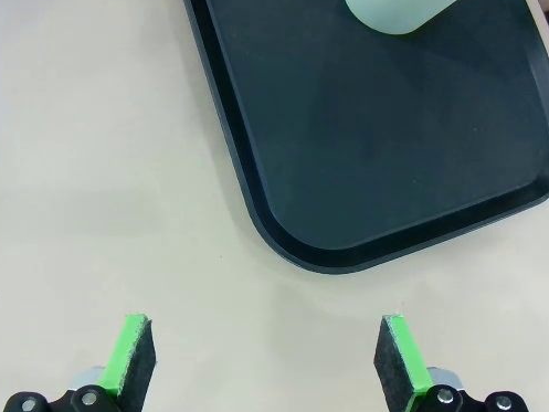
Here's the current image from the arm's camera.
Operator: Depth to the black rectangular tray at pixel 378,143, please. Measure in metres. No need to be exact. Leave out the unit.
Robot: 0.26
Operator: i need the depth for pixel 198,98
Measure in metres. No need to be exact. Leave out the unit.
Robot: 0.26
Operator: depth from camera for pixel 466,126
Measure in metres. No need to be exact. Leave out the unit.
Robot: 0.27
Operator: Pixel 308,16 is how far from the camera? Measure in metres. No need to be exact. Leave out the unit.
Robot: 0.26
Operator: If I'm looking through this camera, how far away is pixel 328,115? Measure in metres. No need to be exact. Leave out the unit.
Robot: 0.26
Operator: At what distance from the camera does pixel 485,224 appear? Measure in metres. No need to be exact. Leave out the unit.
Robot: 0.26
